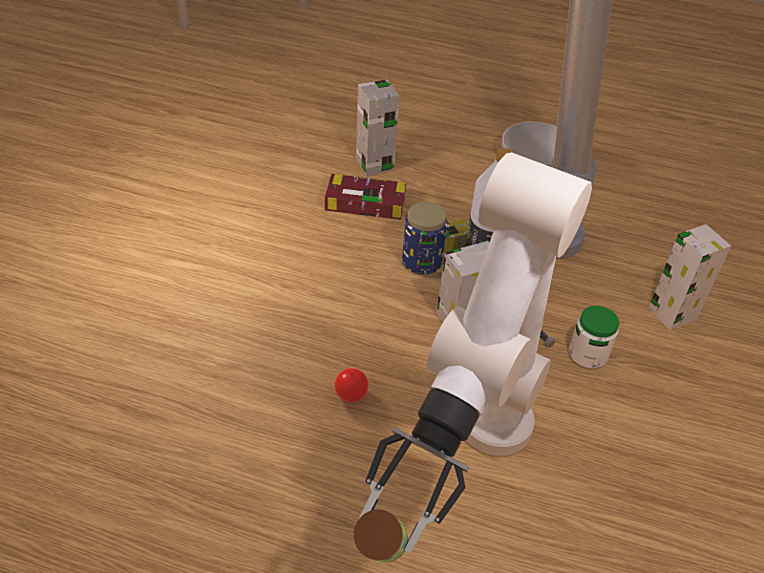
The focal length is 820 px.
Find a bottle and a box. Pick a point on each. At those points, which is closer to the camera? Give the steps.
Bottle: at (380, 536), depth ≈ 97.2 cm
Box: at (376, 127), depth ≈ 186.8 cm
Compare the depths: 97.2 < 186.8
Answer: bottle
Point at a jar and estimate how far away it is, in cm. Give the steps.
Pixel: (424, 238)
Edge pixels: (419, 273), (429, 203)
Span in pixels = √((429 - 419)² + (273 - 203)²) = 71 px
Actual span ≈ 14.7 cm
Distance from the camera = focal length · actual span / span in pixels = 820 · 14.7 / 71 = 169.8 cm
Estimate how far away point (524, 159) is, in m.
1.02
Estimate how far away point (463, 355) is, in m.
1.06
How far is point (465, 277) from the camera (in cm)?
149.7
